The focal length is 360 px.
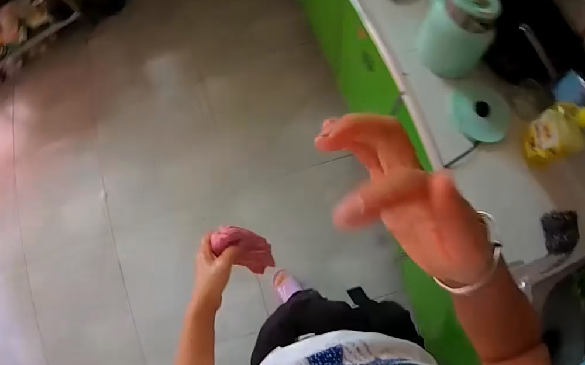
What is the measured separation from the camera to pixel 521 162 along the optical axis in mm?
701

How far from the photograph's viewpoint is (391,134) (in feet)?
0.667

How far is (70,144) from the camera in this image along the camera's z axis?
167.4 cm

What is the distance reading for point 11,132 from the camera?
171.3cm

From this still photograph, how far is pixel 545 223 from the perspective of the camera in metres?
0.659

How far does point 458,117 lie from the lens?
718mm

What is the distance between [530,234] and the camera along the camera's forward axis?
0.663m

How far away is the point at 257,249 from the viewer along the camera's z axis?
575 mm

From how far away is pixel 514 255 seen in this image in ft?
2.167
